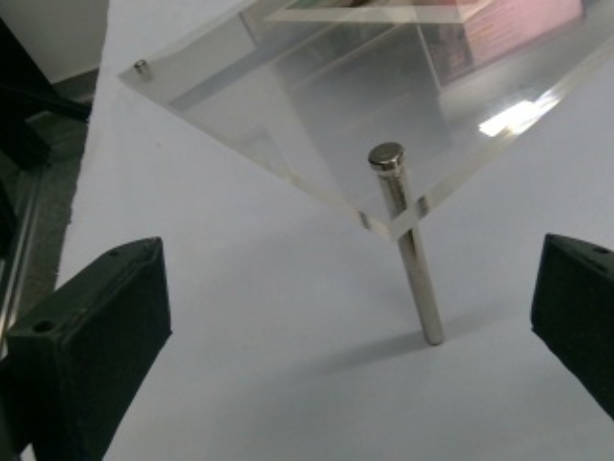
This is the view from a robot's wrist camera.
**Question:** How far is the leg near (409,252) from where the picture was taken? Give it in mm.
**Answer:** 107 mm

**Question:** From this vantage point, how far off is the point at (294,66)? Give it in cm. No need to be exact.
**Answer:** 24 cm

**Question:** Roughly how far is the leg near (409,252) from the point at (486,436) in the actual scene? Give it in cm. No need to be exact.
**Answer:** 6 cm

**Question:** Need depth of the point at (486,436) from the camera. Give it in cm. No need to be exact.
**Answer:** 11 cm

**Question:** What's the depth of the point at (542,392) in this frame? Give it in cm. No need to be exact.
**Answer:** 12 cm

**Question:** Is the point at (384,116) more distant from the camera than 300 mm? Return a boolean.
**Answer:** false

